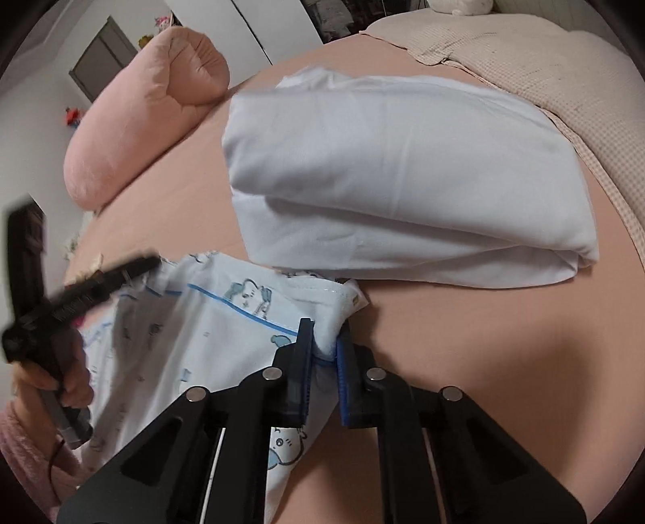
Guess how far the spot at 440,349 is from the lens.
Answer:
12.2 cm.
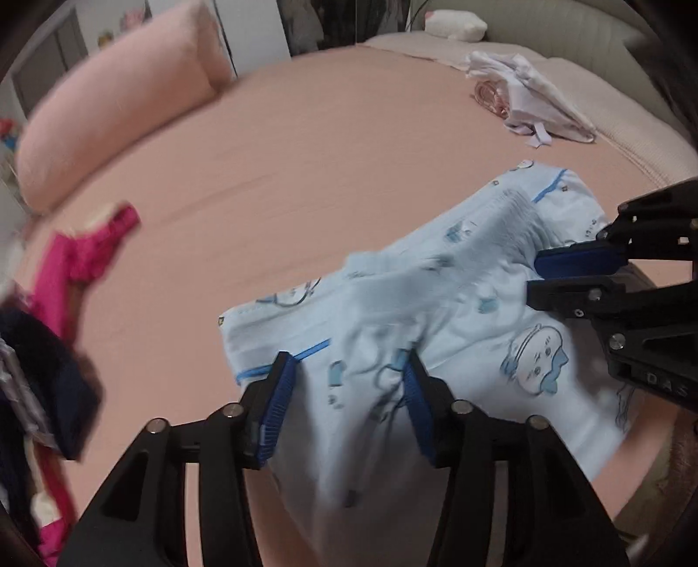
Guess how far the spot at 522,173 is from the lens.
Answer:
16.9 cm.
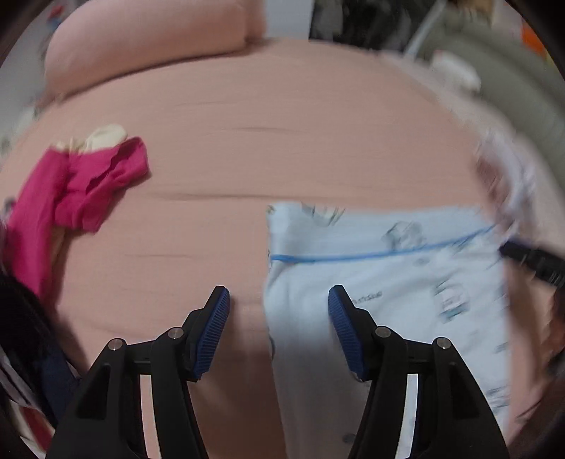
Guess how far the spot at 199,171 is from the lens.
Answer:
18.7 cm.
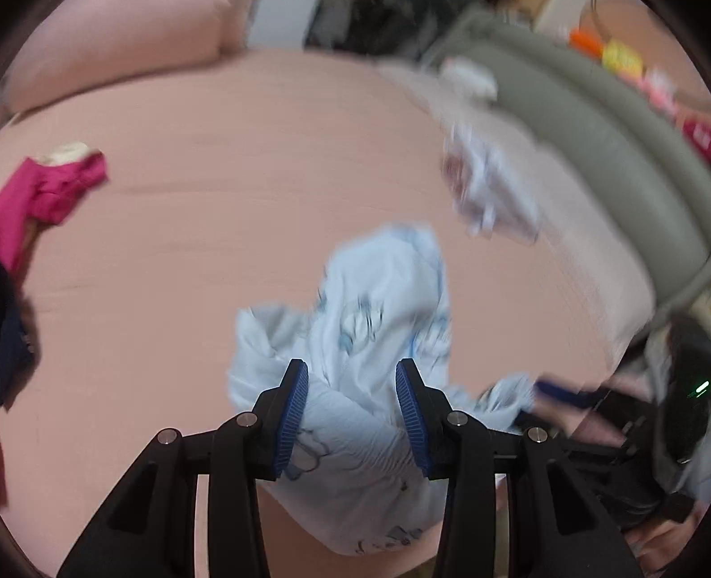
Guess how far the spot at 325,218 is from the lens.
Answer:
22.8 cm.
